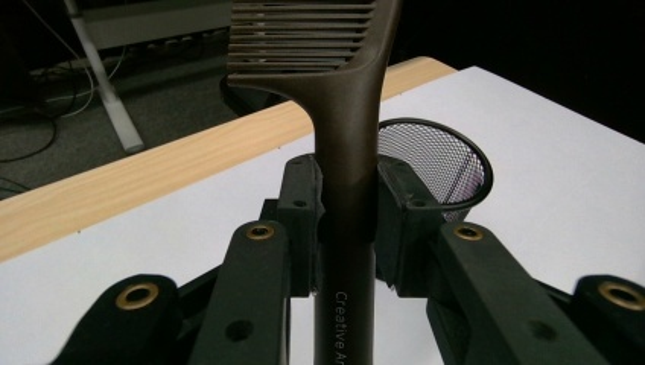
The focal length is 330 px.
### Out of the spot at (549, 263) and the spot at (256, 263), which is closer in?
The spot at (256, 263).

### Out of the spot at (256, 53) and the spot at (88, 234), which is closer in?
The spot at (256, 53).

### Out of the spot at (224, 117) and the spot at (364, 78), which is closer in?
The spot at (364, 78).

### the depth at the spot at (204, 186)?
Roughly 32.0 cm.

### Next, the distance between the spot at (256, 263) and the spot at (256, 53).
Roughly 5.8 cm.

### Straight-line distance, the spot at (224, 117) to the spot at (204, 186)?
Roughly 124.8 cm.

